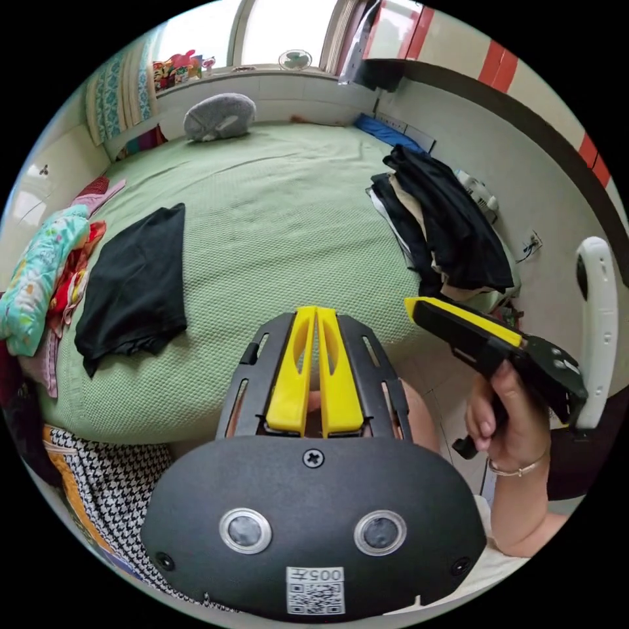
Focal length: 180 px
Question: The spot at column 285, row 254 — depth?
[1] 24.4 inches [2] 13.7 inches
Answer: [2] 13.7 inches

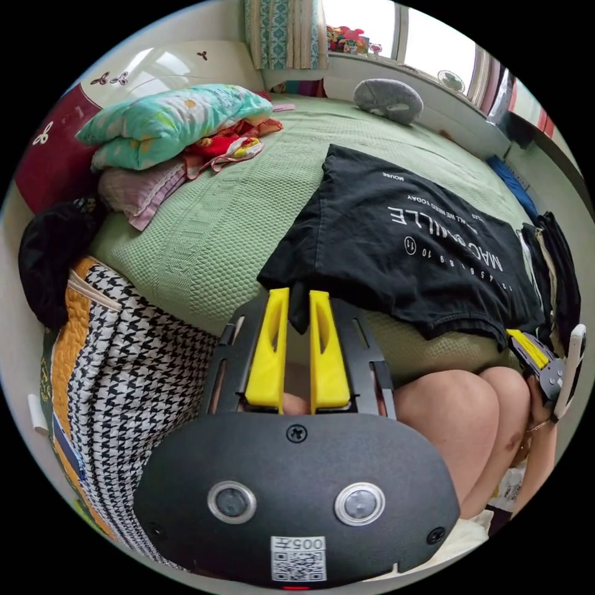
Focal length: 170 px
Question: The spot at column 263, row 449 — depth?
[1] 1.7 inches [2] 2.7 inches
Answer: [1] 1.7 inches

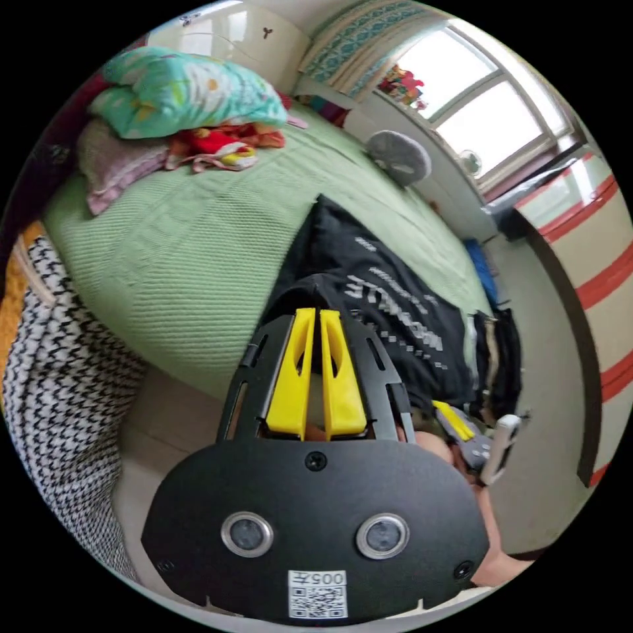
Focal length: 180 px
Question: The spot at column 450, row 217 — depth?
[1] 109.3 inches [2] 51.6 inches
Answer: [2] 51.6 inches

